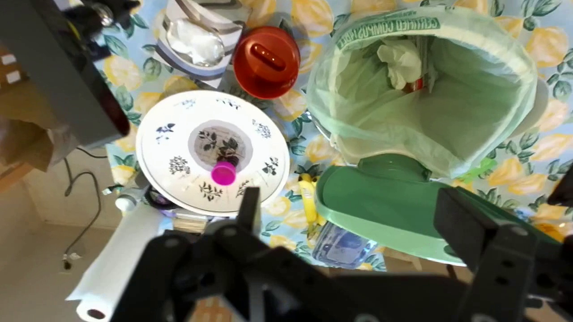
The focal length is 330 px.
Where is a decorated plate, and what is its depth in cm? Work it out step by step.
Position in the image: (175, 148)
Opposite edges: (142, 125), (285, 182)
Size in pixels = sqrt((285 - 142)^2 + (182 - 125)^2) = 154 px
Actual size ≈ 33.7 cm
Distance = focal length * actual size / size in pixels = 330 * 33.7 / 154 = 72.2 cm
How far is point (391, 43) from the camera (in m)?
0.55
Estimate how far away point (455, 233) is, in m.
0.14
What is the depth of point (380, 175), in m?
0.47
